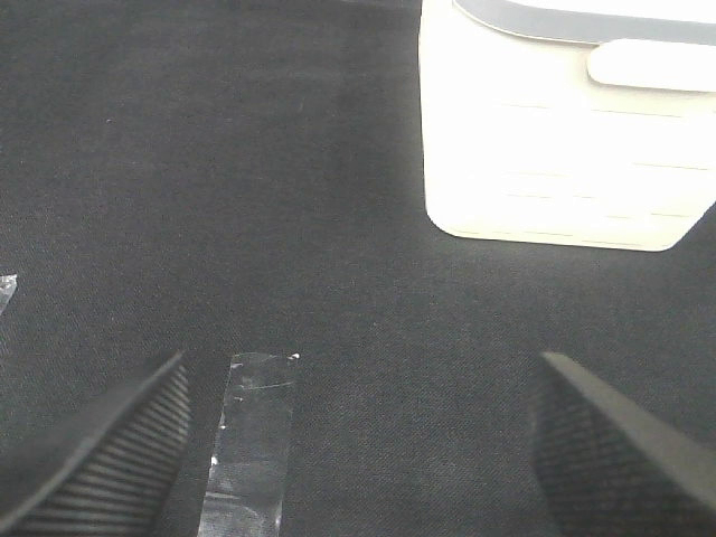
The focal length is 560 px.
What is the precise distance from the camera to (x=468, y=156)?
40.3 centimetres

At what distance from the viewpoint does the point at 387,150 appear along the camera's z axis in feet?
1.76

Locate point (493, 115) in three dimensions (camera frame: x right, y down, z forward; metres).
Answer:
(0.090, -0.088, 0.371)

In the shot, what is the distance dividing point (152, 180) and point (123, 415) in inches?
17.02

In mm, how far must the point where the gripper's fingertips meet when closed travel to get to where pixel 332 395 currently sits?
264

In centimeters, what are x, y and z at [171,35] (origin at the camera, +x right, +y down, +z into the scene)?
(-20.9, -23.9, 63.2)

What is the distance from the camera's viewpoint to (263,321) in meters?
0.41

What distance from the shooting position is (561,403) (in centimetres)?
10.4

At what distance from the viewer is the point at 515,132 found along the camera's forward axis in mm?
380

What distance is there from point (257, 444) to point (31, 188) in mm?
299

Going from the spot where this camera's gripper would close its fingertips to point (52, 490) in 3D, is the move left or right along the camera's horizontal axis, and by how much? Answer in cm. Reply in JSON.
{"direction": "left", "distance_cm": 3.7}

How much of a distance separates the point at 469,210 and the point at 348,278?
0.359 feet

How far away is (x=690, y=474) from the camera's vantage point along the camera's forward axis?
74 mm

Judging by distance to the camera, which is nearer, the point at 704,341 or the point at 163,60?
the point at 704,341

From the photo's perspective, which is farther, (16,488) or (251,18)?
(251,18)

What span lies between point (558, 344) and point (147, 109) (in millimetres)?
431

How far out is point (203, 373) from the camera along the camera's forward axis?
0.38 metres

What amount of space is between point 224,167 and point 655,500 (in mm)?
471

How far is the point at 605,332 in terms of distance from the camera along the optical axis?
42.2 cm

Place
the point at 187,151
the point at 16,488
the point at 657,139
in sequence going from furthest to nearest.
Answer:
the point at 187,151
the point at 657,139
the point at 16,488

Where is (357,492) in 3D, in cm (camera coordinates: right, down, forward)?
(-0.1, 14.6, 33.8)

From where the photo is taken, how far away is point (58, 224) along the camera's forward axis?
1.481 ft

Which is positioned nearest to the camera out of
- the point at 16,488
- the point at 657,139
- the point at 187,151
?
the point at 16,488

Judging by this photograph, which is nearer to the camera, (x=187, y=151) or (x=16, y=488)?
(x=16, y=488)

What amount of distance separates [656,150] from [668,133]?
1.5 centimetres

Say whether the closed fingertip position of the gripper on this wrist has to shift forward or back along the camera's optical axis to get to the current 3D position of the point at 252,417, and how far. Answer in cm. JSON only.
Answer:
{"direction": "forward", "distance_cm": 24.2}

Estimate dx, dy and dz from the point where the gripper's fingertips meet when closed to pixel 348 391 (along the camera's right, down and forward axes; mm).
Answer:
(-7, 65, 258)
